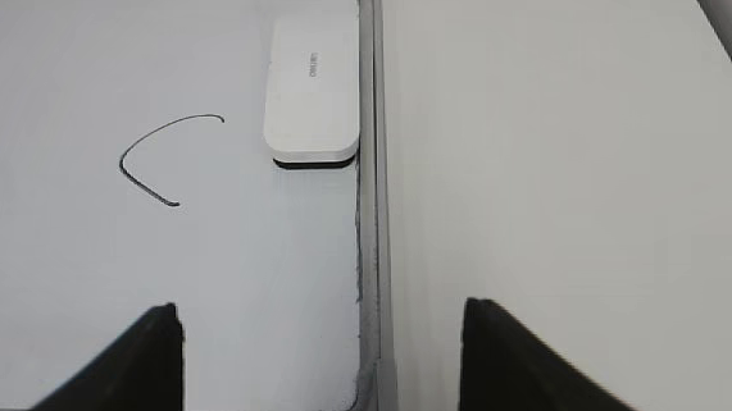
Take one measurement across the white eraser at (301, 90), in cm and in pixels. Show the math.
Real size: about 6.0 cm
Endpoints: (267, 90), (358, 90)
Apparent size = 358 - 267 = 91 px
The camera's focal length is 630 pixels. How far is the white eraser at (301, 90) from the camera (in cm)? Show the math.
Depth = focal length * real size / apparent size = 630 * 6.0 / 91 = 41.5 cm
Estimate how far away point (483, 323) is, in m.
0.11
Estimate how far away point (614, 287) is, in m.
0.36
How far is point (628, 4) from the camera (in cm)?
50.6
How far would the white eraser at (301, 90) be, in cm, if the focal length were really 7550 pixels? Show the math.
Depth = focal length * real size / apparent size = 7550 * 6.0 / 91 = 497.8 cm
